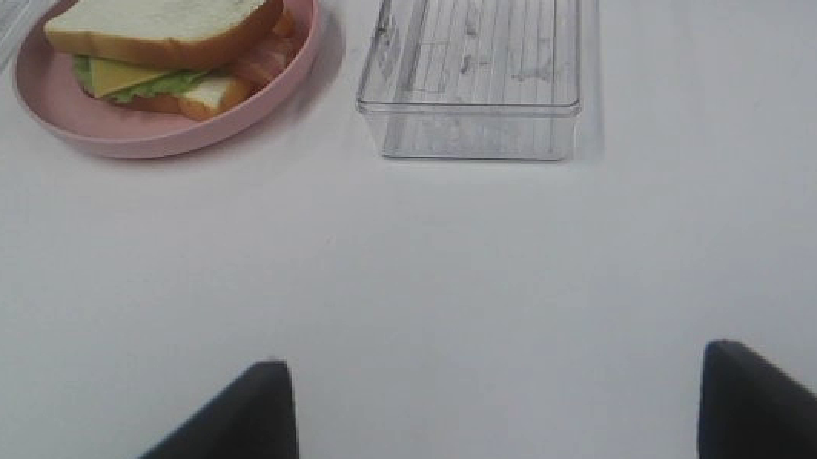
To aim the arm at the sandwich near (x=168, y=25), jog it nineteen centimetres left and zero centimetres up.
